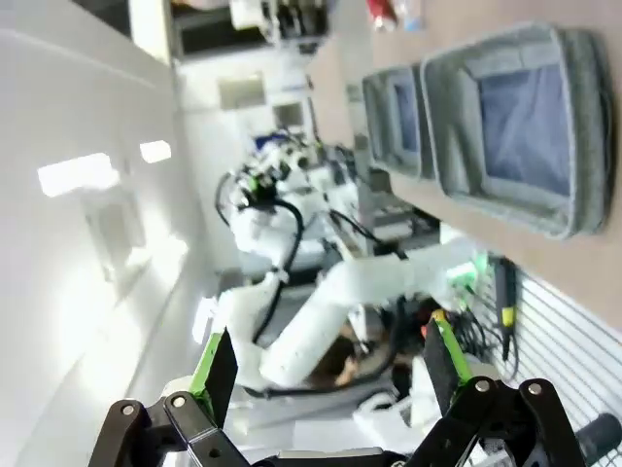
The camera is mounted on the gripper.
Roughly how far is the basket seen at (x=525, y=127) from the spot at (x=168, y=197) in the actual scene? 15 ft
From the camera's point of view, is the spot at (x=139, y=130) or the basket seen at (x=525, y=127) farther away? the spot at (x=139, y=130)
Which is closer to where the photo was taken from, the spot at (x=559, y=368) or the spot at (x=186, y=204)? the spot at (x=559, y=368)
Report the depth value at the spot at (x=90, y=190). 8 ft
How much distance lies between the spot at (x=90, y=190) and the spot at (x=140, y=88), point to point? 7 ft
